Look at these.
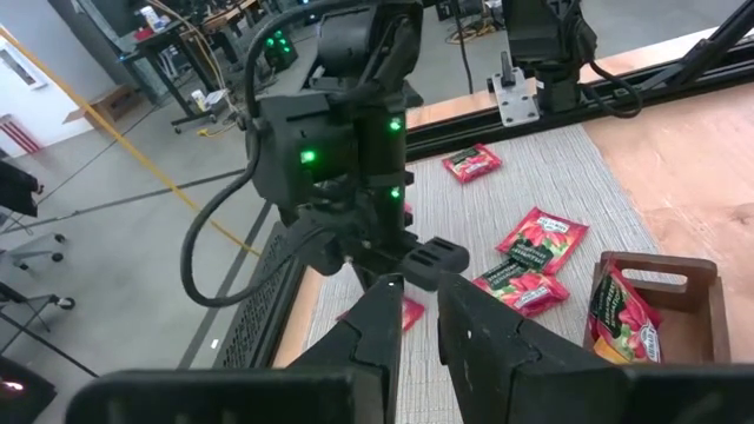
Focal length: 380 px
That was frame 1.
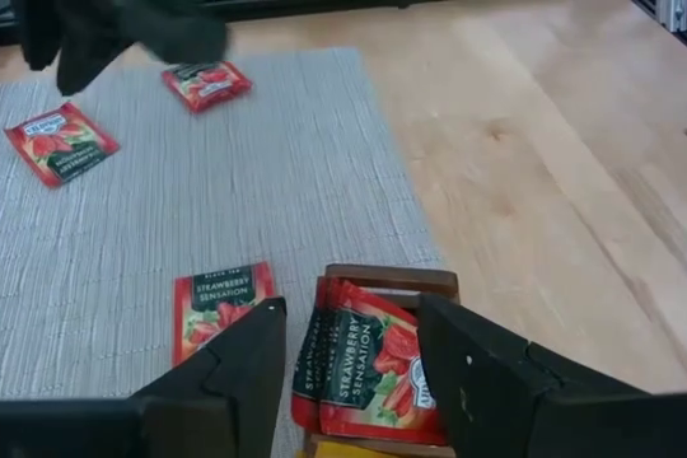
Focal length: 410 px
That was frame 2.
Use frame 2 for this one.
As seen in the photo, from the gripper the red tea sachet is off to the left.
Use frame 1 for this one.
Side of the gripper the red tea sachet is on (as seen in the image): right
